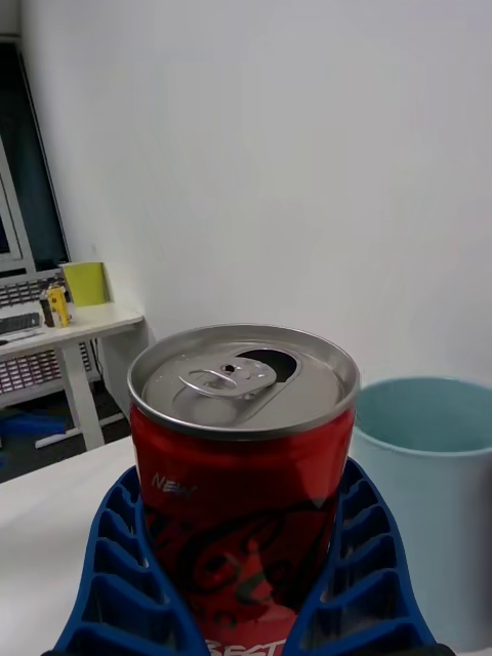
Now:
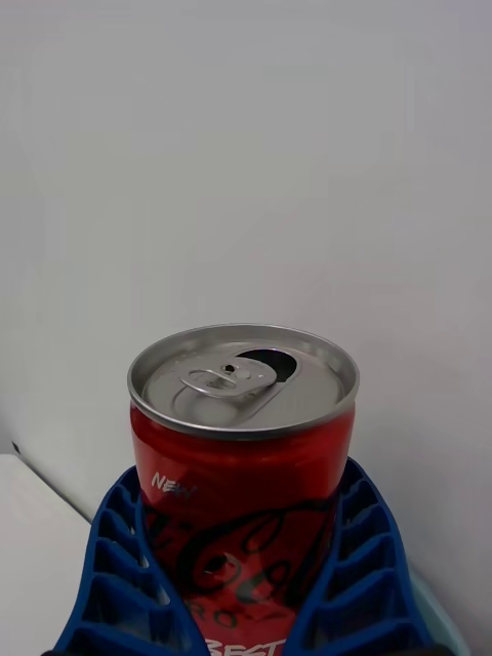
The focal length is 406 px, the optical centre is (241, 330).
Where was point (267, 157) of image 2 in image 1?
[428, 195]
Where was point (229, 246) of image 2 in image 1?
[408, 238]
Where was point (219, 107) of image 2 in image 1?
[406, 175]
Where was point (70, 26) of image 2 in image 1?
[328, 142]
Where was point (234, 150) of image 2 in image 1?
[412, 193]
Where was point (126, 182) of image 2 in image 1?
[352, 212]
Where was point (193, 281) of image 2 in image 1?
[387, 258]
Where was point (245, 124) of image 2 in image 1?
[418, 182]
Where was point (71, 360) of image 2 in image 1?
[298, 320]
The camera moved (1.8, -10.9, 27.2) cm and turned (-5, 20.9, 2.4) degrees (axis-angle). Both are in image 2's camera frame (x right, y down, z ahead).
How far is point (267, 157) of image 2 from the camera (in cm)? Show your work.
Match in image 1: (428, 195)
Lens distortion: small
Without the rotation = (428, 195) rotated by (5, -20.9, -2.4) degrees = (265, 164)
Parallax in y = 164 − 157 = 7 px, too small to triangulate
Estimated depth ≈ 19.3 cm
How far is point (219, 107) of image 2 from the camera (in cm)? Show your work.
Match in image 1: (406, 175)
Lens distortion: small
Without the rotation = (406, 175) rotated by (5, -20.9, -2.4) degrees = (246, 142)
Parallax in y = 142 − 107 = 35 px
Pixels from centre = 142 − 330 = -188 px
Depth = (focal length × move down − pixels from centre × move ahead) / parallax = (406 × (-10.9) − (-188) × 27.2) / 35 = (-4425.4 − (-5113.6)) / 35 = 688.2 / 35 = 19.7 cm
